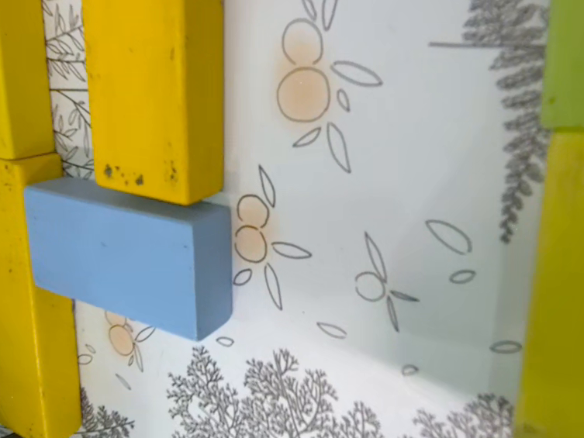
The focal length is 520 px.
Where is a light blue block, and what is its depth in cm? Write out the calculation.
Location: (136, 256)
Edges: (117, 312), (138, 197)
Apparent span = √((138 − 117)² + (312 − 197)²) = 117 px
Real span ≈ 3.0 cm
Depth = focal length × real span / apparent span = 520 × 3.0 / 117 = 13.3 cm
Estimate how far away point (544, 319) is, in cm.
8.6
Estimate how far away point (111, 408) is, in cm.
17.3
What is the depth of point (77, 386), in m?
0.177
